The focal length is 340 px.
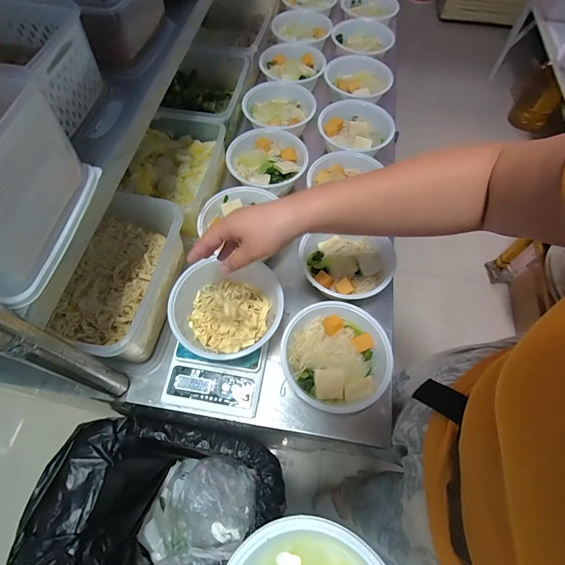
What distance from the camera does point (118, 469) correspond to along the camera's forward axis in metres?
0.779

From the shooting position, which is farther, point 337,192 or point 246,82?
point 246,82

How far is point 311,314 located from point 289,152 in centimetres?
37.1

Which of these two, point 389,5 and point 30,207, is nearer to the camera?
point 30,207

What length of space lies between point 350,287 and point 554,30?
2.087 metres

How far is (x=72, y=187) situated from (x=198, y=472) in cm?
79.2

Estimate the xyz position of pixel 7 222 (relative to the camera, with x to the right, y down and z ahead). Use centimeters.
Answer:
(-25.4, -5.6, 31.6)

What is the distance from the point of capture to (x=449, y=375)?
1.435ft

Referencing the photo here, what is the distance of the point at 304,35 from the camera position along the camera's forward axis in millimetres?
1009

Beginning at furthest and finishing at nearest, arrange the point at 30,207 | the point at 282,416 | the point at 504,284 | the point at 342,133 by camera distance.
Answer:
1. the point at 504,284
2. the point at 342,133
3. the point at 282,416
4. the point at 30,207

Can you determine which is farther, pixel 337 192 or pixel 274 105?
pixel 274 105

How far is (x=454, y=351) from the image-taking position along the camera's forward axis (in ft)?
1.677

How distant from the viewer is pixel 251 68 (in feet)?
2.721

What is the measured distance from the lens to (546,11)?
1.717 m

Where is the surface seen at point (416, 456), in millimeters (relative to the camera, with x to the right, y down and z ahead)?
(159, 207, 407)

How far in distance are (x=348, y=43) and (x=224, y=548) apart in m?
1.339

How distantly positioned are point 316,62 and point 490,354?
2.686ft

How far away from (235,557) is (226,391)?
0.229 meters

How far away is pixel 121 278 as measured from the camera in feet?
1.899

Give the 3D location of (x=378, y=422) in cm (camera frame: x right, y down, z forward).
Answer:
(15.1, 21.9, 53.6)

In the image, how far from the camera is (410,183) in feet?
1.201

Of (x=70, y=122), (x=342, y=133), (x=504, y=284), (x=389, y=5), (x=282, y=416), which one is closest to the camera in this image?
(x=70, y=122)

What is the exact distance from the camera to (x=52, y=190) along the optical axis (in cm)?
36.8
